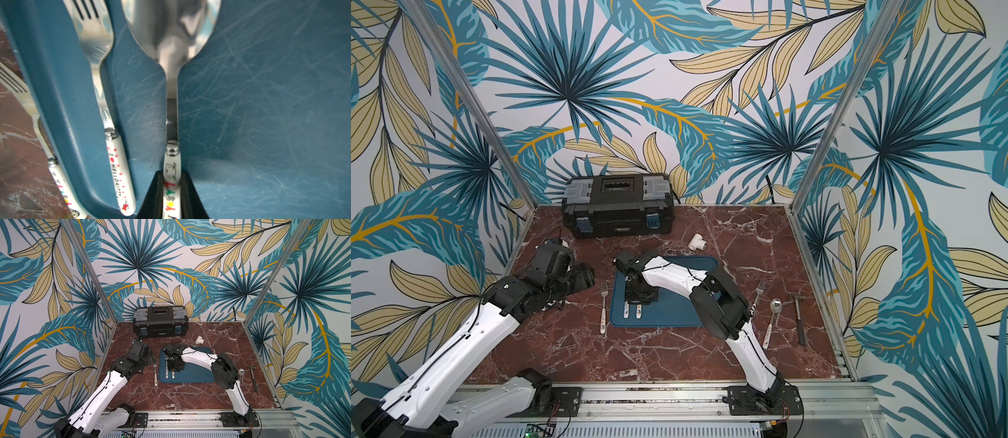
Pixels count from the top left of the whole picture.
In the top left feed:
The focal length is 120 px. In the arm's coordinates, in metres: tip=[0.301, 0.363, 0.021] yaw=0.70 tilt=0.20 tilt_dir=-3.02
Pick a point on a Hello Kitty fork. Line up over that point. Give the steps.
Hello Kitty fork: pixel (95, 37)
Spot straight below the gripper: (173, 178)
Error right in the picture ≈ -0.042 m
Error up in the picture ≈ 0.090 m
Picture right, in the arm's axes = (cos(yaw), sin(yaw)) = (cos(0.70), sin(0.70)) = (0.765, 0.644)
Picture up, in the arm's axes = (-sin(yaw), cos(yaw)) = (-0.644, 0.765)
Move = error right * picture right + error up * picture up = -0.042 * (0.765, 0.644) + 0.090 * (-0.644, 0.765) = (-0.090, 0.042) m
Goal = tip + move = (0.301, 0.363) + (-0.090, 0.042) = (0.211, 0.405) m
Length of the move = sqrt((-0.090)^2 + 0.042^2) = 0.099 m
Lined up already (within 0.02 m)? 0.099 >= 0.02, so no
